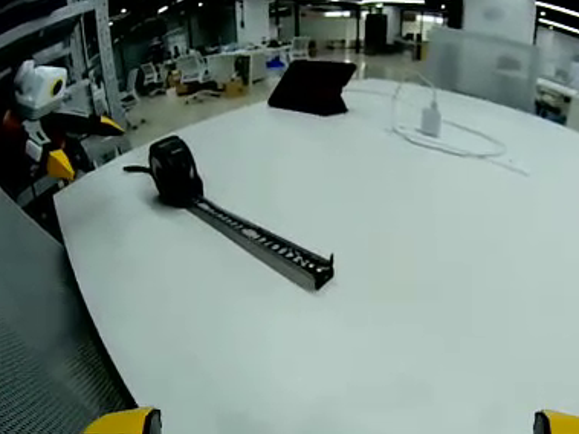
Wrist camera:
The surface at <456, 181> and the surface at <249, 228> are 0.288 m apart.
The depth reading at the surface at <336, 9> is 5.168 m.
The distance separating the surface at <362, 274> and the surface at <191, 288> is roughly 0.156 m.
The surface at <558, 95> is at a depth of 2.114 m.
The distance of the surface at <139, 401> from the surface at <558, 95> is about 3.476 m.
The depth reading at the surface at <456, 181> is 0.409 m.
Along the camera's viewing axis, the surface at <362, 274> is 0.277 m out.
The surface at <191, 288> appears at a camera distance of 0.284 m.
